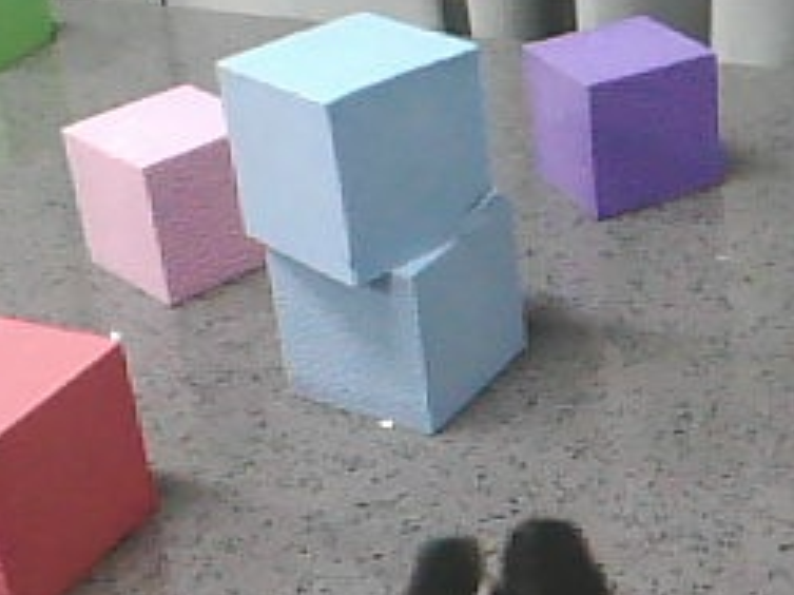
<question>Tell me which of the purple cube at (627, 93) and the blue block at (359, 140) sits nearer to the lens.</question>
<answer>The blue block.</answer>
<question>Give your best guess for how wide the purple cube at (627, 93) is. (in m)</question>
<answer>0.079 m.</answer>
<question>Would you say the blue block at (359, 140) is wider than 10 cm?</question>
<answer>Nope.</answer>
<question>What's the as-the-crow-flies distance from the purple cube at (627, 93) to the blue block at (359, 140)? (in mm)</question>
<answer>184 mm.</answer>
